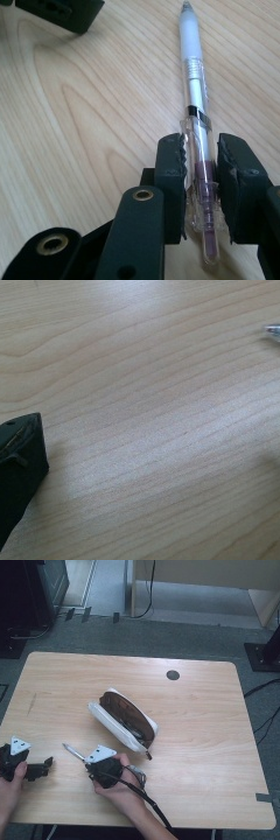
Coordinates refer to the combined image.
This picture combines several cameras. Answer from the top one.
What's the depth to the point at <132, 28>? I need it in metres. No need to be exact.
The depth is 0.16 metres.
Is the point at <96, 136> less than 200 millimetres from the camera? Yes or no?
yes
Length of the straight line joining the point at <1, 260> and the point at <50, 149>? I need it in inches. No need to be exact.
2 inches or so.
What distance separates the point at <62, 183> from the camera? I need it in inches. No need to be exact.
The camera is 5 inches from the point at <62, 183>.
